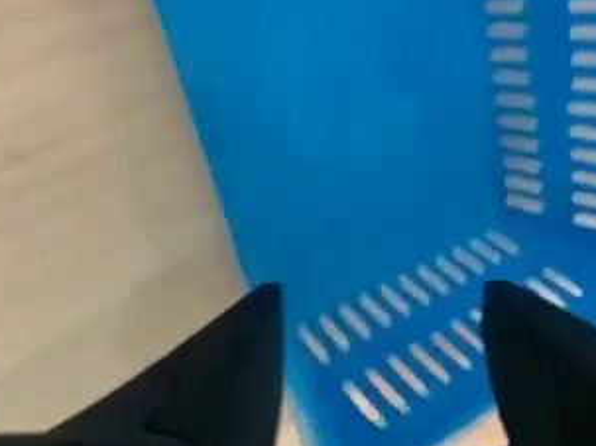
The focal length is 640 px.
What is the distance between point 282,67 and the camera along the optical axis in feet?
0.53

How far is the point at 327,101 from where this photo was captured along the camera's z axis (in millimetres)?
170

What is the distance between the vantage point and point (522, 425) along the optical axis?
0.292ft

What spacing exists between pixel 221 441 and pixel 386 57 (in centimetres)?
13.2

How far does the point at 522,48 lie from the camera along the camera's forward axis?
180 mm

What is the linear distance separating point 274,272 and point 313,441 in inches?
1.92

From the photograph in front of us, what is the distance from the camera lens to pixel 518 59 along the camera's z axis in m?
0.18

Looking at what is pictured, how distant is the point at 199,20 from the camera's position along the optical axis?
5.82 inches

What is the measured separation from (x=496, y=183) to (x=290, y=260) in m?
0.07

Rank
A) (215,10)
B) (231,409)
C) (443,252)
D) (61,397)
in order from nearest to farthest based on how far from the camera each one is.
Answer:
(231,409) → (215,10) → (61,397) → (443,252)

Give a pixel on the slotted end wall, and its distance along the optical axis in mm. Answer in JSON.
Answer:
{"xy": [427, 334], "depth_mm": 176}

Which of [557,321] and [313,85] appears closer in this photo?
[557,321]

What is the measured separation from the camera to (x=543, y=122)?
18.4 centimetres

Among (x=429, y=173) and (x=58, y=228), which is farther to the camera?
(x=429, y=173)

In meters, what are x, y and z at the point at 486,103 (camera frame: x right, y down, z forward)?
(0.058, -0.037, 0.193)

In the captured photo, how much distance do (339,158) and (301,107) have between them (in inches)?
0.74

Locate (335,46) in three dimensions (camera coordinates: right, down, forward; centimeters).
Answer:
(1.0, -4.7, 16.6)

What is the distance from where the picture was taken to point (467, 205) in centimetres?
20.0
